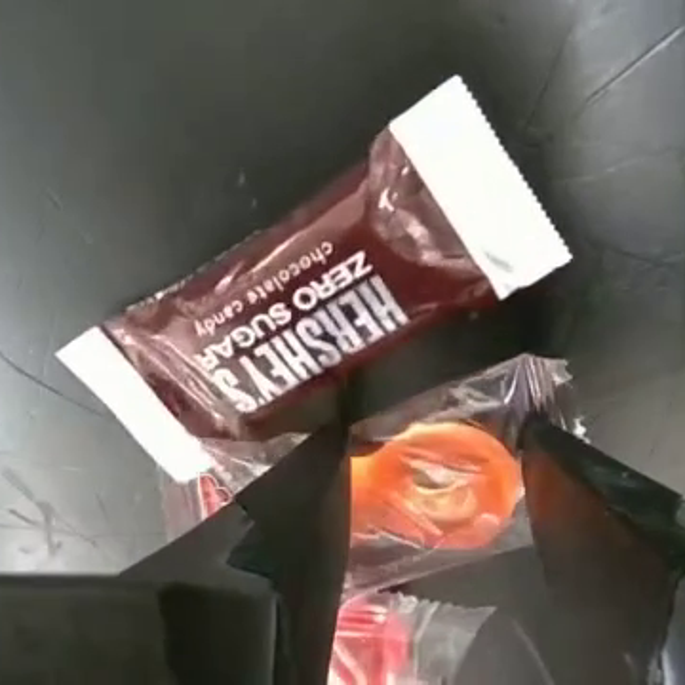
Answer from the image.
Is the brown mini bar located at (311, 343) within a radius of 0.7 inches around the gripper fingertips? (Y/N)
Answer:
N
Move the end effector until it points at the orange-pink sweet located at (429, 474) — how far in each direction, sideways and vertical?
Answer:
0.1 inches left and 0.1 inches down
